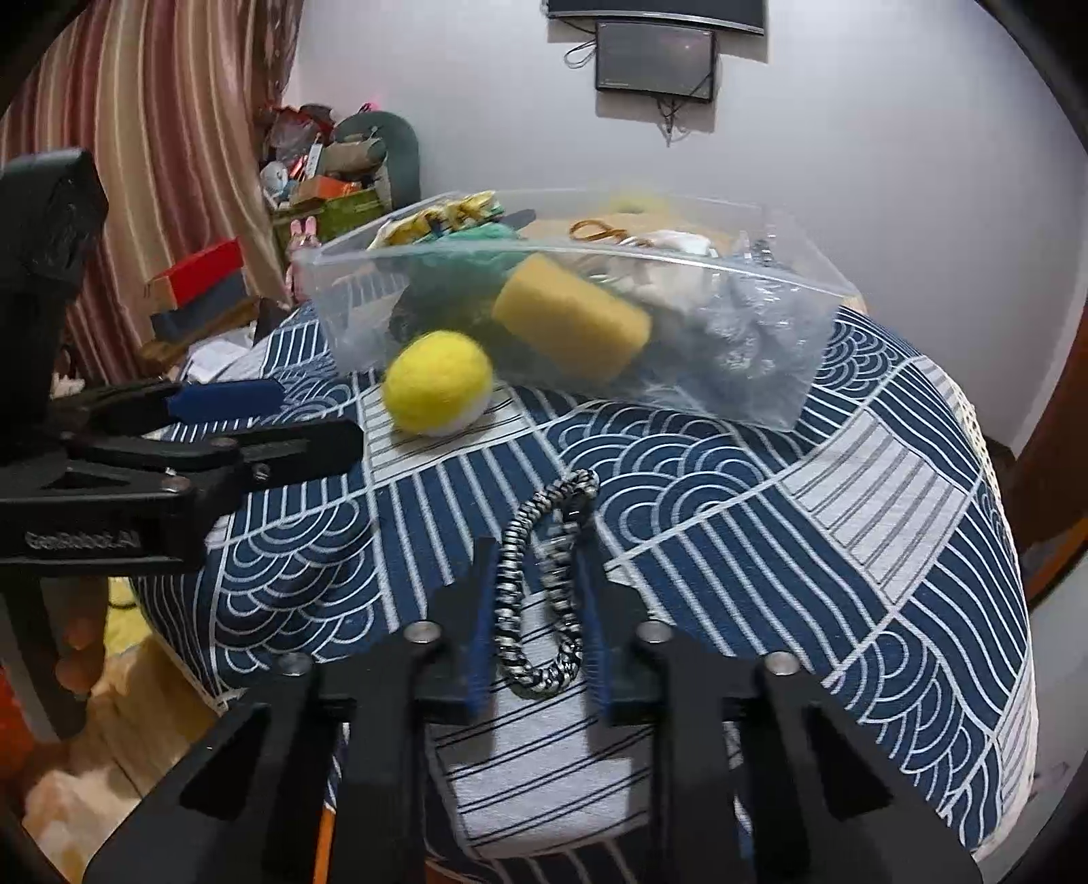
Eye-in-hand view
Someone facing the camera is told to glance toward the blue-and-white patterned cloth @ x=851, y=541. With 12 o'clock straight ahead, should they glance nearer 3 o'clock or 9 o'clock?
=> 9 o'clock
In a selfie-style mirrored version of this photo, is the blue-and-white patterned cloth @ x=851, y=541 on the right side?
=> no
